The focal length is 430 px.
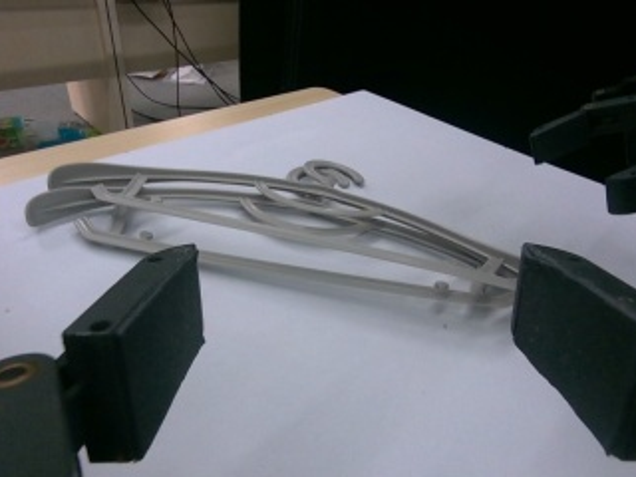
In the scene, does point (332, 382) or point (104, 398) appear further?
point (332, 382)

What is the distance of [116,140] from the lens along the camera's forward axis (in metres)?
0.50

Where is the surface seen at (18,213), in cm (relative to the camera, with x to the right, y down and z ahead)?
(-24.4, -2.0, 35.0)

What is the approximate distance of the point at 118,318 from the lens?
68mm

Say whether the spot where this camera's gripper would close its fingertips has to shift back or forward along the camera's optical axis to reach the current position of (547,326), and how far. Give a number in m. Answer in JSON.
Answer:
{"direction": "back", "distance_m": 0.024}

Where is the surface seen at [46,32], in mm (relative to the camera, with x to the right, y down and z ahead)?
(-847, -643, 1339)

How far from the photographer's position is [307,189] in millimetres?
388

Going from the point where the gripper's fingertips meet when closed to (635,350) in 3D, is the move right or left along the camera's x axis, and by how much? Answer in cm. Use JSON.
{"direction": "right", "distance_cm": 3.8}

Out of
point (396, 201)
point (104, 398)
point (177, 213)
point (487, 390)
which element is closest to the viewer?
point (104, 398)

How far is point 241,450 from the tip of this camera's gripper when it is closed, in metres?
0.15

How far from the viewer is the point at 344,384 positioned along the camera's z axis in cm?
25.6

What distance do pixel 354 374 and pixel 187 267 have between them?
0.641ft

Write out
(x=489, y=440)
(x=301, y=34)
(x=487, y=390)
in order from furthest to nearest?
(x=301, y=34), (x=487, y=390), (x=489, y=440)

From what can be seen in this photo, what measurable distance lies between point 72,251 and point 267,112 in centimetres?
36.6

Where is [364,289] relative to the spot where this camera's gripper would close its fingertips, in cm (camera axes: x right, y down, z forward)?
(2.3, 3.1, 20.4)

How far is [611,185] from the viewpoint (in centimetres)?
21.4

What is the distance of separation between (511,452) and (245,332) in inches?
6.66

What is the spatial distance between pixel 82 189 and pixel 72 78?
1.37 meters

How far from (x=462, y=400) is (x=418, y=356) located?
37 mm

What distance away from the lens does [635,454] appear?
0.07m

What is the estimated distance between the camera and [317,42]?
135.0 centimetres

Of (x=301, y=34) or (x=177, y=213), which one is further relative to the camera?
(x=301, y=34)

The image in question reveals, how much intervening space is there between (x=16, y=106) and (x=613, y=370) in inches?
92.66

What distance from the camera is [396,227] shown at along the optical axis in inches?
15.06

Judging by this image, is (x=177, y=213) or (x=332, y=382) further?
(x=177, y=213)

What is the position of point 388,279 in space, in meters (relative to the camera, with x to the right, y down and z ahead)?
(0.055, 0.032, 0.336)

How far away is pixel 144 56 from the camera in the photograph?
60.60 inches
